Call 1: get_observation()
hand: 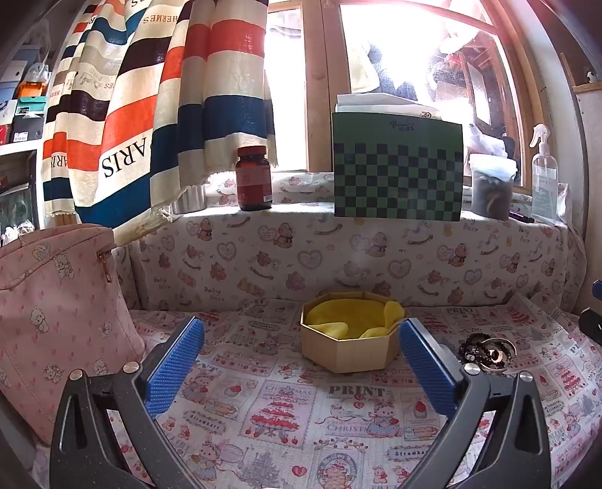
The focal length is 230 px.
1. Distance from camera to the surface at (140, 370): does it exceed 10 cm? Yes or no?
No.
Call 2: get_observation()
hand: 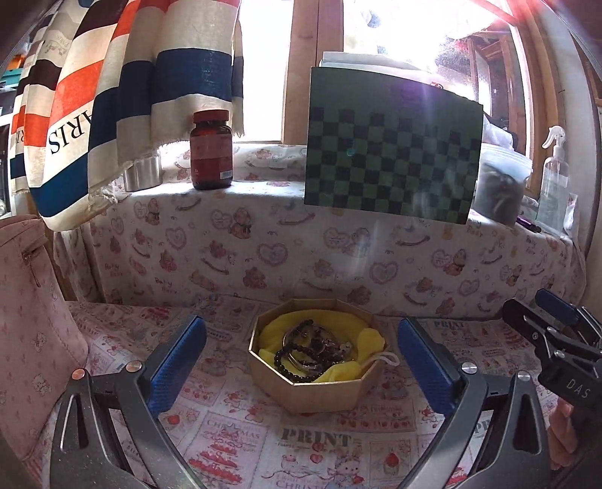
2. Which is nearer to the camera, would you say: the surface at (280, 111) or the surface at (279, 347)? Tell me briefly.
Looks like the surface at (279, 347).
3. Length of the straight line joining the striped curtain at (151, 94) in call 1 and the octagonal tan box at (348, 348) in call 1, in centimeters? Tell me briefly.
Roughly 50.2 cm in a straight line.
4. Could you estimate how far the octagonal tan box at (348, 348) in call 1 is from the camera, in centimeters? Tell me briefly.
Depth: 19.9 cm.
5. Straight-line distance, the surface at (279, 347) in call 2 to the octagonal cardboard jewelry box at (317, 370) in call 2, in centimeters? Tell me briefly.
Somewhere around 4.1 cm.
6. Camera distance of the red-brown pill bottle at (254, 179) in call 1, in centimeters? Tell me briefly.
Depth: 33.7 cm.
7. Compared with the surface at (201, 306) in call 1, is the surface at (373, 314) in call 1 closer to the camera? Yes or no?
Yes.
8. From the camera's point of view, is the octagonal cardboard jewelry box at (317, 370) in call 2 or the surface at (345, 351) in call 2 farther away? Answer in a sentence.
The surface at (345, 351) in call 2, it's more distant.
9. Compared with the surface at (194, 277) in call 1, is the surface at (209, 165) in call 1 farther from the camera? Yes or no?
No.
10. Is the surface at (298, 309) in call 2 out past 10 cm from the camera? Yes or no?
Yes.
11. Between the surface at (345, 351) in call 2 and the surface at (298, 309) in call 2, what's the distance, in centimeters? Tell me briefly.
7.1 cm
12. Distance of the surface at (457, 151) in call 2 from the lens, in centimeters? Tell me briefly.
16.7 cm from the camera.
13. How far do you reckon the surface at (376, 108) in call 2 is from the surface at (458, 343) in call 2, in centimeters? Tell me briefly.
Estimated: 28.4 cm.
